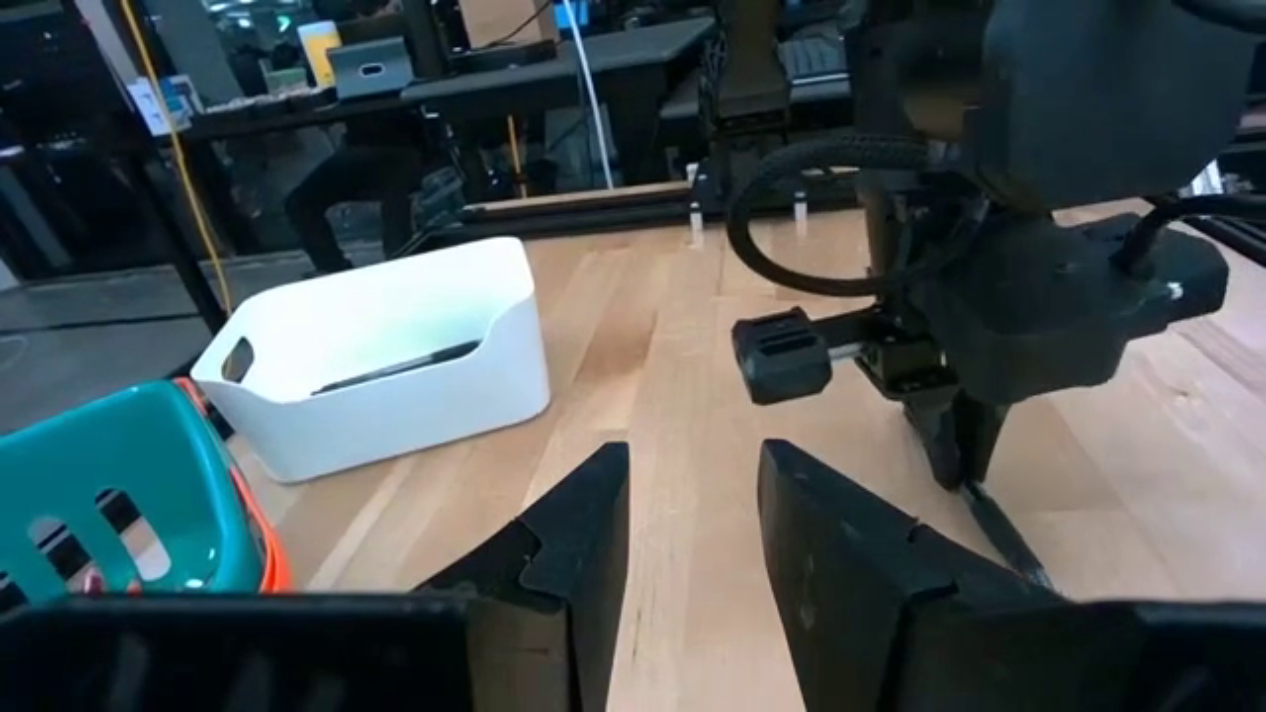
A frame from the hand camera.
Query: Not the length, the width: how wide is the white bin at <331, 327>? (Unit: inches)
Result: 7.2 inches
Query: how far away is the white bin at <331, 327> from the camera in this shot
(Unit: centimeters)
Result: 47.1 centimeters
